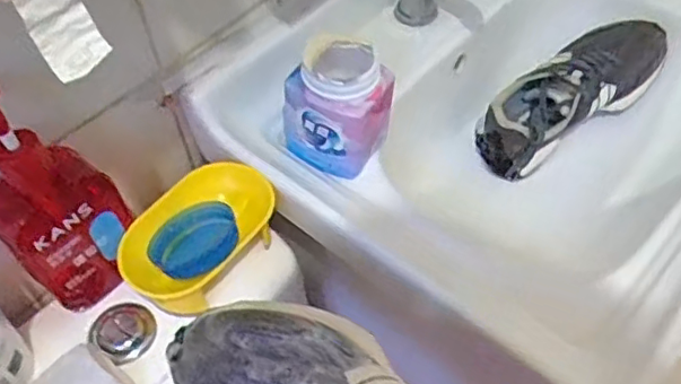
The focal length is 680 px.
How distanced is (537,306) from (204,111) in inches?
14.14

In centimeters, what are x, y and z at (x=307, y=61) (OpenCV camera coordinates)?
(-3.0, -12.1, 62.7)

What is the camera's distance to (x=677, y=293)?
1.895 feet

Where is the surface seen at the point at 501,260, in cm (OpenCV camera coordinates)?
(15.8, 6.7, 65.9)

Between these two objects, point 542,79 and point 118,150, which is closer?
point 118,150

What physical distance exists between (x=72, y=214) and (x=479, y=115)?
522 millimetres

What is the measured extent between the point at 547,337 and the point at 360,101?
258 mm

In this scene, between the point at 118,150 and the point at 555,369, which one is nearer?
the point at 555,369

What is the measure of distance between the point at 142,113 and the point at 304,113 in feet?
0.520

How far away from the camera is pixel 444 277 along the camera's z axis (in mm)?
584

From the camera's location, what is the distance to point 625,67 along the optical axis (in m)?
0.819

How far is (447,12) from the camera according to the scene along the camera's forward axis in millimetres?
825

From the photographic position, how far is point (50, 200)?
53.6 centimetres

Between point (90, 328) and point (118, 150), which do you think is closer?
point (90, 328)

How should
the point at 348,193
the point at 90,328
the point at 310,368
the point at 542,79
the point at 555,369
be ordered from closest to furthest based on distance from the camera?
1. the point at 310,368
2. the point at 555,369
3. the point at 90,328
4. the point at 348,193
5. the point at 542,79

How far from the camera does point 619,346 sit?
0.547 metres

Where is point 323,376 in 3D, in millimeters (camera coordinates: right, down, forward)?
(-10, 113, 413)

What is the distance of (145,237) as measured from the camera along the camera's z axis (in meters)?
0.599

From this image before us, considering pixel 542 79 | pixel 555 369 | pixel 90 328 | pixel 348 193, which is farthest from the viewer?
pixel 542 79

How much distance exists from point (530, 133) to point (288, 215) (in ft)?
1.028

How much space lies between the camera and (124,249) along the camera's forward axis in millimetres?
585

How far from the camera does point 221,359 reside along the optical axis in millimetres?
422

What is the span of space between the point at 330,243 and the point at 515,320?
0.182 meters
